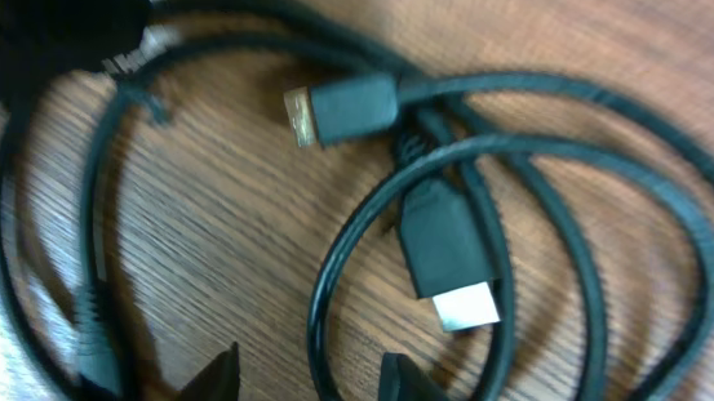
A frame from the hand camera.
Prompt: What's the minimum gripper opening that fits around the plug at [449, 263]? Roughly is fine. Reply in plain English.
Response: The real width of the plug at [449, 263] is roughly 2 cm.

